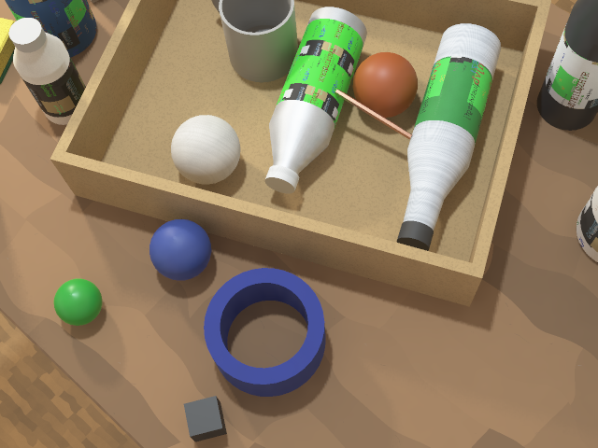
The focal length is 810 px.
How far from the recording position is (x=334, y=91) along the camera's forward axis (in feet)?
2.563

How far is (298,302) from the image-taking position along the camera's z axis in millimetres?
720

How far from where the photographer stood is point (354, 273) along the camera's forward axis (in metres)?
0.760

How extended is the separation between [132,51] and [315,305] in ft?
1.087

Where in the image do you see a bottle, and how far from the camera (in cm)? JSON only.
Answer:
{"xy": [448, 125], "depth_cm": 74.9}

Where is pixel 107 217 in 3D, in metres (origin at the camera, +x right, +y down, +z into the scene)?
(-0.188, -0.006, 0.799)

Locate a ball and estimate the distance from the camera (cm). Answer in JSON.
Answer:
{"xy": [385, 83], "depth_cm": 77.3}

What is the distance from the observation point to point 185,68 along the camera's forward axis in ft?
2.832

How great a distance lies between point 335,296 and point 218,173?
6.29 inches

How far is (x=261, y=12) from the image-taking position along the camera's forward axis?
33.74 inches

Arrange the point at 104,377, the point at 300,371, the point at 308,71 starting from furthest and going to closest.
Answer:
the point at 308,71 > the point at 104,377 > the point at 300,371

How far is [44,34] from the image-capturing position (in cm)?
75.0

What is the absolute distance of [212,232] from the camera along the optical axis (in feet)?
2.568

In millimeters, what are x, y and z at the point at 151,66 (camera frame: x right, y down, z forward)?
(-157, -168, 866)

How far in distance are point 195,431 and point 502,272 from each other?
1.028 feet

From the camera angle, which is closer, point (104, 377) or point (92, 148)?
point (104, 377)

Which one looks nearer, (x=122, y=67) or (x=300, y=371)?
(x=300, y=371)

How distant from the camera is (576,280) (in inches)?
29.44

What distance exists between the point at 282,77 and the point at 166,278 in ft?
0.808
